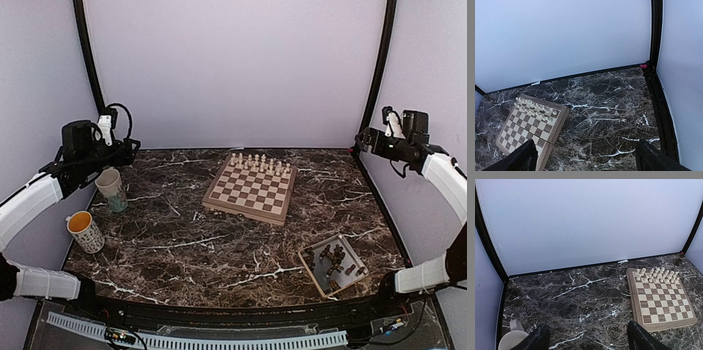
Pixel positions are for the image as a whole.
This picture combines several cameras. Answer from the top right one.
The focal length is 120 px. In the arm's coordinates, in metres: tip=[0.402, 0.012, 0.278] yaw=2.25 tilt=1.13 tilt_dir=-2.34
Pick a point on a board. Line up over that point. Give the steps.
Board: at (532, 124)
Where the gripper would land: (611, 161)
Gap right in the image ≈ -0.281 m
Gap up in the image ≈ 0.128 m
Image right, in the arm's axes = (cos(yaw), sin(yaw)) = (cos(2.25), sin(2.25)) = (-0.628, 0.778)
Image up, in the arm's axes = (-sin(yaw), cos(yaw)) = (-0.778, -0.628)
Move = gap right × image right + gap up × image up = -0.281 × (-0.628, 0.778) + 0.128 × (-0.778, -0.628) = (0.077, -0.299) m
Goal = tip + move = (0.402, 0.012) + (0.077, -0.299) = (0.479, -0.287) m
Distance to move = √(0.077² + (-0.299)²) = 0.309 m
Lined up already (within 0.02 m)? 0.309 ≥ 0.02, so no
